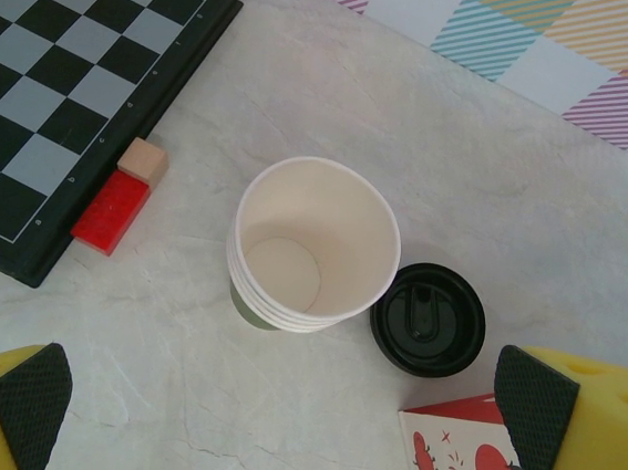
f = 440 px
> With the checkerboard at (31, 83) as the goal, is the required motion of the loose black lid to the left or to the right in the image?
Left
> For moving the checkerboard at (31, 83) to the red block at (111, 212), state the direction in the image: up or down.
Down
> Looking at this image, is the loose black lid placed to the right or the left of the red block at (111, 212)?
Right
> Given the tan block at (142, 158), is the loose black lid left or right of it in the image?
Right
